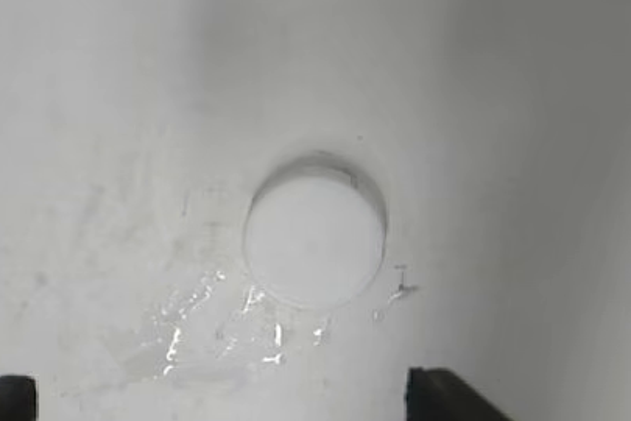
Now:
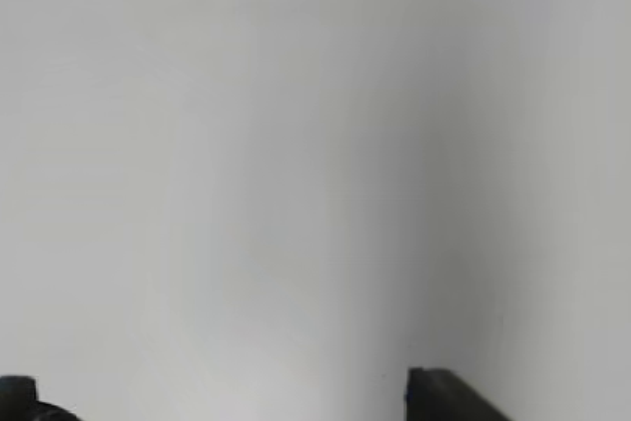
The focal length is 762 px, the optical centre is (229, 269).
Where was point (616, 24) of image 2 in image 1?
out of view
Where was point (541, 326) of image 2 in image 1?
out of view
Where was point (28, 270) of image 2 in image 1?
out of view
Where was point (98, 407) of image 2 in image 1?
out of view
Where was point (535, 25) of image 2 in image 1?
out of view
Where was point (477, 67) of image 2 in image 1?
out of view
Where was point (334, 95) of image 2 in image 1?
out of view
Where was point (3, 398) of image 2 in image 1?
on the gripper
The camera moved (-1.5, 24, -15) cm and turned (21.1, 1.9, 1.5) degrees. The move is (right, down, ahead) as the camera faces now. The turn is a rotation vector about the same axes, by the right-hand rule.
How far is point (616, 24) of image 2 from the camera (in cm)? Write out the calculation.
In image 1: out of view, so can't triangulate
Depth ≈ 33.9 cm
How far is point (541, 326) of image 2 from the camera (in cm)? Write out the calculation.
In image 1: out of view, so can't triangulate
Depth ≈ 34.1 cm
